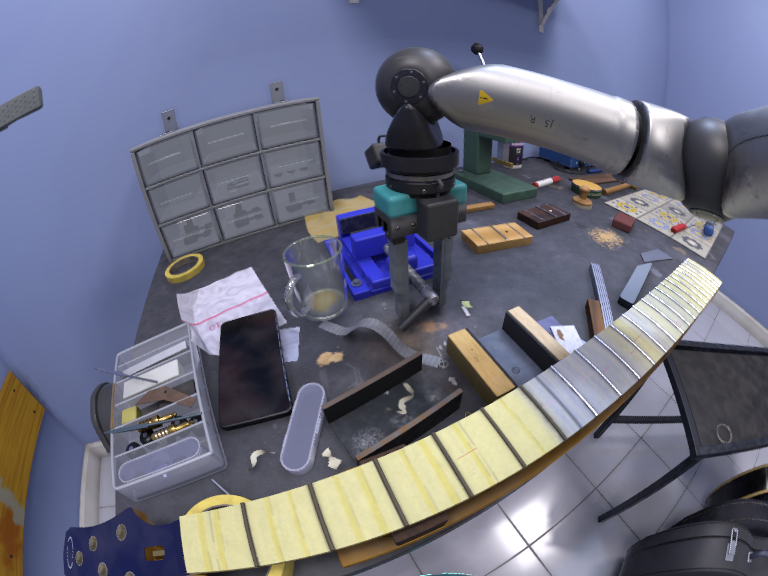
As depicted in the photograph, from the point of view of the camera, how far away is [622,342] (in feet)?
0.74

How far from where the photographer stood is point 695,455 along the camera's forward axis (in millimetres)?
339

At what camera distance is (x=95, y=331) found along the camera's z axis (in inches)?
25.17

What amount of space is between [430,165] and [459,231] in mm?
318

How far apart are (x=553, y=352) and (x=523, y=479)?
131 mm

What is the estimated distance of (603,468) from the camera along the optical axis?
2.535ft

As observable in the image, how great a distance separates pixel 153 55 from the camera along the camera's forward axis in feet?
1.34

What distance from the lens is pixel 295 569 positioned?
0.16 metres

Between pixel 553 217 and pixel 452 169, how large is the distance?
39.0 cm

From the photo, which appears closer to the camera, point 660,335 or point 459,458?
point 459,458

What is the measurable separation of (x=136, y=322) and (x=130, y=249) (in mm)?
226

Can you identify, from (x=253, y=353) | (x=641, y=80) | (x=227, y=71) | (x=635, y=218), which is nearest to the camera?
(x=253, y=353)

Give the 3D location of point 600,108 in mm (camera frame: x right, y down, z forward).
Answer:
(159, -132, 168)

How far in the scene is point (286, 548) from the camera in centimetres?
12.8

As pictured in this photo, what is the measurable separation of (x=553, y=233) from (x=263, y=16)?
2.464 ft

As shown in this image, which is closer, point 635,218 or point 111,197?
point 111,197

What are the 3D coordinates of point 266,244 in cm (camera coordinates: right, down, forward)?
(-21.5, -8.0, 55.0)

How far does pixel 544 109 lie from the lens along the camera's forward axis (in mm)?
182

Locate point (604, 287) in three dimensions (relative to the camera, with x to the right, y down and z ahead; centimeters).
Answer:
(30.9, -0.1, 36.9)

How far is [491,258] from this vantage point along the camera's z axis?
18.23 inches

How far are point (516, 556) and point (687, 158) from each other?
39.08 inches

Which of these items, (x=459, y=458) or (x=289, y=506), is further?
(x=459, y=458)

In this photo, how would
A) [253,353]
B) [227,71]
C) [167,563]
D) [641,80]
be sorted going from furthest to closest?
[641,80] > [227,71] > [253,353] > [167,563]
